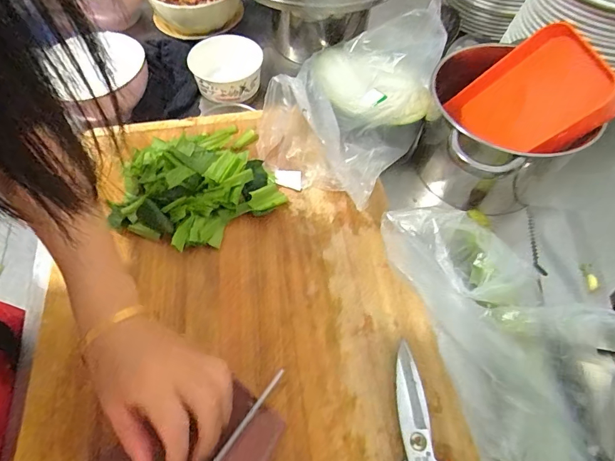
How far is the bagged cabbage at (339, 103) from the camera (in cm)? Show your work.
Endpoints: (438, 1), (358, 209)
True size ≈ 27.2 cm
Apparent size = √((438 − 358)² + (209 − 1)²) = 223 px
Focal length ≈ 410 px
Depth = focal length × true size ÷ apparent size = 410 × 27.2 ÷ 223 = 50.0 cm
